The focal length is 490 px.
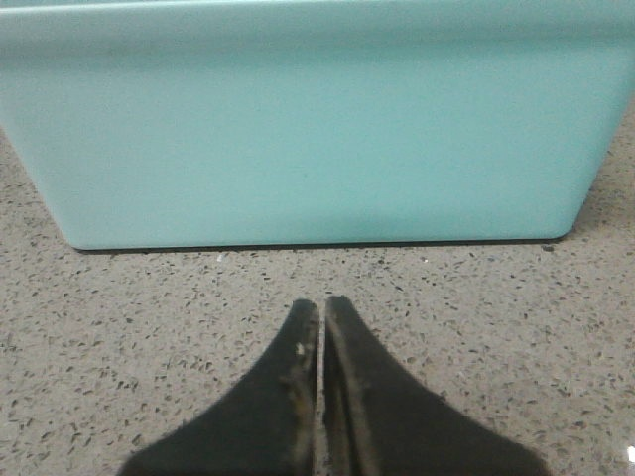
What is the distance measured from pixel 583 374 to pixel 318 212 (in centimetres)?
11.0

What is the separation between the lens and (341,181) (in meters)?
0.19

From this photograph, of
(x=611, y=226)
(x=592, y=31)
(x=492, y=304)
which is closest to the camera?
(x=592, y=31)

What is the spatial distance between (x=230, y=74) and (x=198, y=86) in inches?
0.48

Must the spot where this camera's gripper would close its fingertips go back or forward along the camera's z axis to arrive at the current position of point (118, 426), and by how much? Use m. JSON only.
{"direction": "forward", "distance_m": 0.037}

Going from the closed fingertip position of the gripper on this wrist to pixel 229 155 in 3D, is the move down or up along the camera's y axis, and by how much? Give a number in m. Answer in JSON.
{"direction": "up", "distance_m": 0.057}

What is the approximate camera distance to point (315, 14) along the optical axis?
0.15m

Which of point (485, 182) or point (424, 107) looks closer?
point (424, 107)

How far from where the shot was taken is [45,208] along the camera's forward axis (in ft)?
0.83

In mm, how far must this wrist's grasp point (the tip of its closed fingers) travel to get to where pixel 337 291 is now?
81

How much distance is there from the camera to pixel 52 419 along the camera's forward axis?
0.513 ft

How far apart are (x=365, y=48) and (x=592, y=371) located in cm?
13.0

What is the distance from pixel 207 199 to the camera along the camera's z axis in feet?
0.65

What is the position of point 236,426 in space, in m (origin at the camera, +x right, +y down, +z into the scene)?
(-0.010, 0.026, 0.061)

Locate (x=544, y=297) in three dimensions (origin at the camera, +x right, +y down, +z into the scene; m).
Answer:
(0.088, 0.031, 0.191)

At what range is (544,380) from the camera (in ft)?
0.53

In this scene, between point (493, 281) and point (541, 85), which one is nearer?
point (541, 85)

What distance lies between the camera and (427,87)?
166mm

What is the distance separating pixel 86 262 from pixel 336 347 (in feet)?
0.55

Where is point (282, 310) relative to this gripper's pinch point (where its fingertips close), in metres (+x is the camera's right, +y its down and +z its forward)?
(-0.014, 0.003, 0.073)

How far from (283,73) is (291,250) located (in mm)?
83

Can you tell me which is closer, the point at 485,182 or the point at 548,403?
the point at 548,403

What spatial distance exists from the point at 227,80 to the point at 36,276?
123mm

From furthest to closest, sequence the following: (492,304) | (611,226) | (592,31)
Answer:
(611,226)
(492,304)
(592,31)

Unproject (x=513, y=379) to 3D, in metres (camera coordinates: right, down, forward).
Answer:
(0.064, 0.053, 0.162)

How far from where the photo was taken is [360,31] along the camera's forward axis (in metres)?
0.15

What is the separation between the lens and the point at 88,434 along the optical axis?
15.1 centimetres
